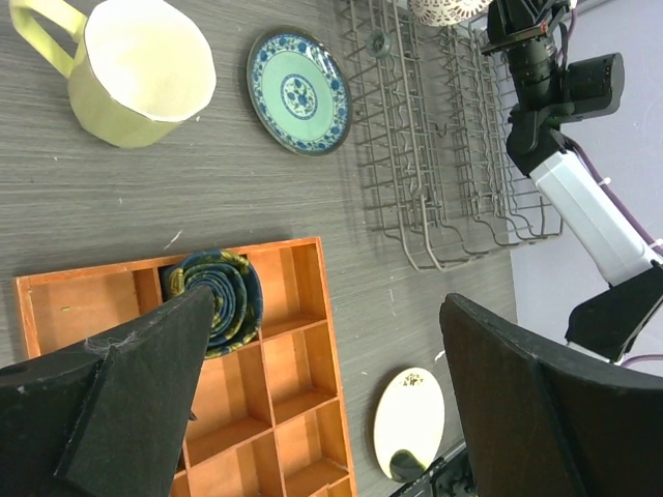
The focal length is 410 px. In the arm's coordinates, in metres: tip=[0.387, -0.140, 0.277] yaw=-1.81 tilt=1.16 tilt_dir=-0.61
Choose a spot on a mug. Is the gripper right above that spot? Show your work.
Mug: pixel (140, 67)
Spot straight below the gripper: (130, 300)
Error right in the picture ~ -0.021 m (as if seen from straight overhead; perspective puts the point's pixel right of the landing spot)
Error up in the picture ~ 0.185 m
Picture right, in the arm's axes = (cos(yaw), sin(yaw)) = (cos(-1.81), sin(-1.81)) = (-0.237, -0.972)
Picture up, in the arm's axes = (-sin(yaw), cos(yaw)) = (0.972, -0.237)
Move = error right * picture right + error up * picture up = -0.021 * (-0.237, -0.972) + 0.185 * (0.972, -0.237) = (0.185, -0.023) m
Target = tip + move = (0.387, -0.140) + (0.185, -0.023) = (0.572, -0.163) m
Length of the move = sqrt(0.185**2 + (-0.023)**2) = 0.186 m
Lined up (within 0.02 m)? 0.186 >= 0.02, so no
